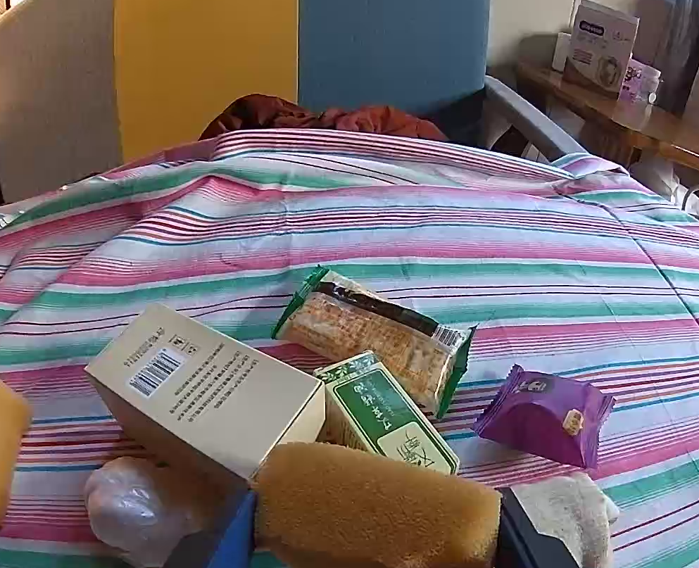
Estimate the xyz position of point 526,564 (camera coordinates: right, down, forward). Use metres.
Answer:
(0.035, 0.053, 0.066)

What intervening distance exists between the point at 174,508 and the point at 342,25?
2.727 ft

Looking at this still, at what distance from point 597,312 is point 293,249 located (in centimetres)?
22.2

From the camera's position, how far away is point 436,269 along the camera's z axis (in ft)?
0.97

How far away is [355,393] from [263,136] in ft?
0.92

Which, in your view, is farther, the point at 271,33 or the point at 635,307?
the point at 271,33

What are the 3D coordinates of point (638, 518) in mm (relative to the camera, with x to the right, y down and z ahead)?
(146, 109, 156)

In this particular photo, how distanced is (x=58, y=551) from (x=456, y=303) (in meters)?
0.27

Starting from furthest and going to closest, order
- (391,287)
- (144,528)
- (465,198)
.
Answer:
1. (465,198)
2. (391,287)
3. (144,528)

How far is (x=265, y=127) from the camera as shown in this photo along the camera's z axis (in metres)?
0.55

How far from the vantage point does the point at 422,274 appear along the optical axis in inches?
11.45

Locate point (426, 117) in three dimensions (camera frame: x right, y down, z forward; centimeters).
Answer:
(14.9, -34.2, 82.3)

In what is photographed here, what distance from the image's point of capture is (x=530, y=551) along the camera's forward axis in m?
0.07

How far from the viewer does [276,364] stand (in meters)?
0.17

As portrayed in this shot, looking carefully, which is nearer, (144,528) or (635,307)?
(144,528)

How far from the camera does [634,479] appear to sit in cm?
17.4

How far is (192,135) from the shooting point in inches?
31.79

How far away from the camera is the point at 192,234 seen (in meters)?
0.32

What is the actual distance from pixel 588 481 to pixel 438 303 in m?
0.15

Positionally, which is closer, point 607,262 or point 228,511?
point 228,511

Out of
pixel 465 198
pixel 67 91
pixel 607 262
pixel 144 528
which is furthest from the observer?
pixel 67 91

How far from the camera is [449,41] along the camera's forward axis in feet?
2.46

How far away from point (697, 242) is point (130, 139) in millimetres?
976
